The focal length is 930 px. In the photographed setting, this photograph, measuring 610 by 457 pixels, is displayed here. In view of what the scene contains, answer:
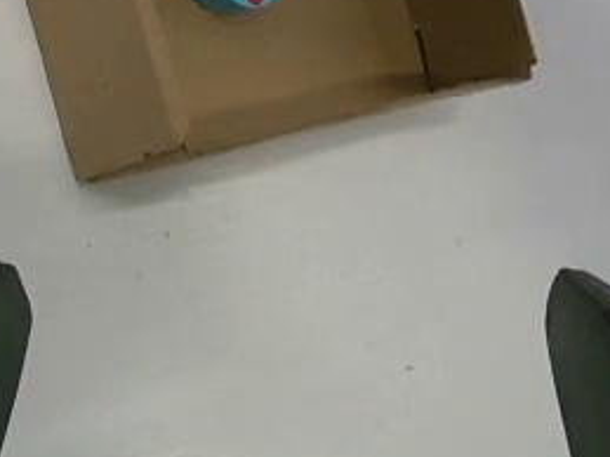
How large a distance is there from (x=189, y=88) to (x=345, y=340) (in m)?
0.106

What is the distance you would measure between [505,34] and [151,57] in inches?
6.94

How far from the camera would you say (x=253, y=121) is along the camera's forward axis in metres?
0.311

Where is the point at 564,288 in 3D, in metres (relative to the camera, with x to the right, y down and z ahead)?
(0.040, 0.009, 0.142)

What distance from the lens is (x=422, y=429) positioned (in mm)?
356

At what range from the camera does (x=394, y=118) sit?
37.1 cm

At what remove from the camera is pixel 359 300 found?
342 mm

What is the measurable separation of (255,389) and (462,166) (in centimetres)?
14.9

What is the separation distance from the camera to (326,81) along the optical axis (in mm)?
346

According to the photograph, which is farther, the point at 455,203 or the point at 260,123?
the point at 455,203

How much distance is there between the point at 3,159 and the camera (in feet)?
0.835

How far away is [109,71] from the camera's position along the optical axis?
24.6cm

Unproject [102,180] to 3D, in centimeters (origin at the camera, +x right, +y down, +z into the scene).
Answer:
(-5.9, -1.4, 27.1)

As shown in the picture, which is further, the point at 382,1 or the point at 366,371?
the point at 382,1

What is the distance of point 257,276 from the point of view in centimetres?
31.1

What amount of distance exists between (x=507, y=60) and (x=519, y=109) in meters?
0.076

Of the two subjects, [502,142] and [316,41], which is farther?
[502,142]

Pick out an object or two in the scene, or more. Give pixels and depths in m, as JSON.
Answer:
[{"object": "box", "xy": [104, 8], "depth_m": 0.241}]
